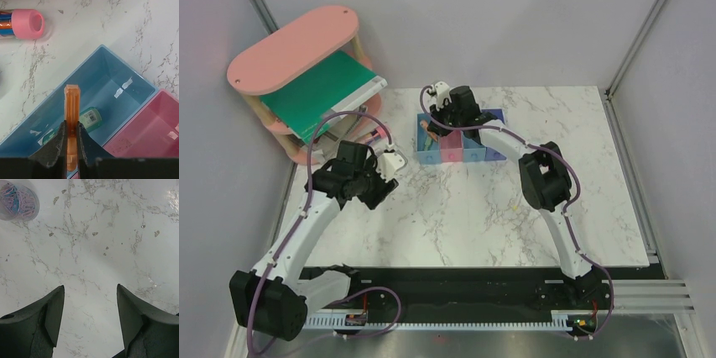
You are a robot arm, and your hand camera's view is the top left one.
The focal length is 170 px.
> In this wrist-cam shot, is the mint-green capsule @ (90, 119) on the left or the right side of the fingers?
Right for the mint-green capsule @ (90, 119).
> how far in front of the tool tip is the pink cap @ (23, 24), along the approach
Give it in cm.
16.3 cm more.
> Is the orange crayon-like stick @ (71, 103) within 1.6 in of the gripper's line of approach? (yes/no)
yes
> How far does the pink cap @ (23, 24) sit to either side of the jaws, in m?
That's 0.071 m to the left.
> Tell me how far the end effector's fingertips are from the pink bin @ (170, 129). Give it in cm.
Looks like 13.5 cm.
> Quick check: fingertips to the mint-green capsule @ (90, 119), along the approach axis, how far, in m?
Roughly 0.042 m.
